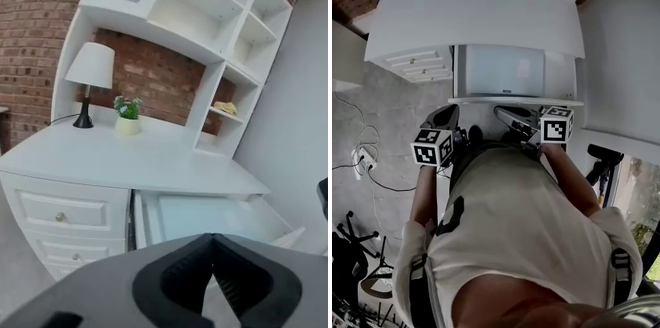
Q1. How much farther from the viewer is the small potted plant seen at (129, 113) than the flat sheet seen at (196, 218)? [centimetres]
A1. Approx. 27.2 cm

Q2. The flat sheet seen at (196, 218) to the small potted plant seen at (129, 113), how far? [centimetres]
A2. Approx. 54.9 cm

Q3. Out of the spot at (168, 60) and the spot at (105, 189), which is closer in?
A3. The spot at (105, 189)

